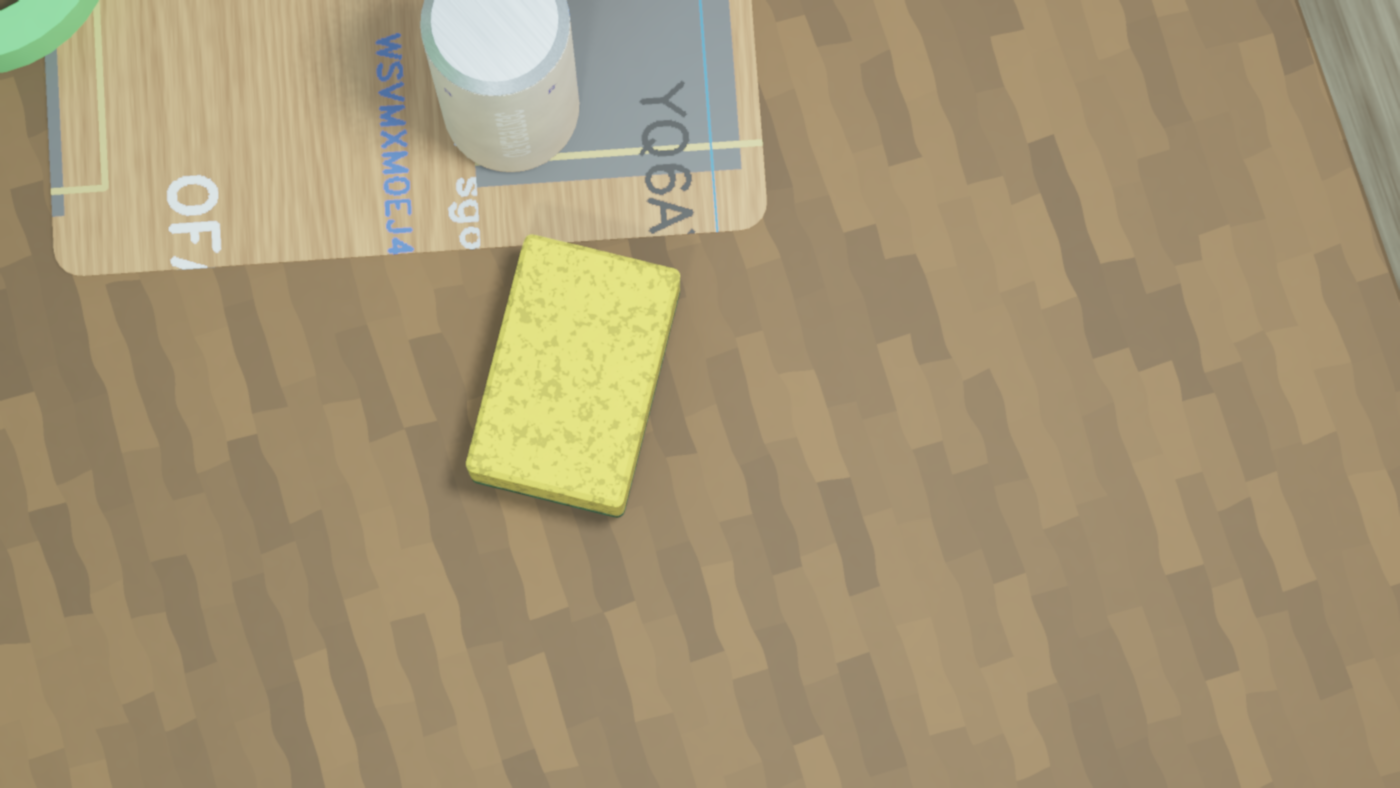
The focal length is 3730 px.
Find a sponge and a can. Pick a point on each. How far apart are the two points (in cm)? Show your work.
Sponge: at (574, 376), depth ~ 140.3 cm
Can: at (503, 78), depth ~ 131.9 cm
Difference across the image ~ 10.7 cm
Depth difference = 140.3 - 131.9 = 8.4 cm
Distance = sqrt(difference across the image**2 + depth difference**2) = sqrt(10.7**2 + 8.4**2) = 13.6 cm
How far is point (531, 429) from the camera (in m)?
1.399
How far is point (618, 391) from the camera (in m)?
1.402
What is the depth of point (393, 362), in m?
1.440
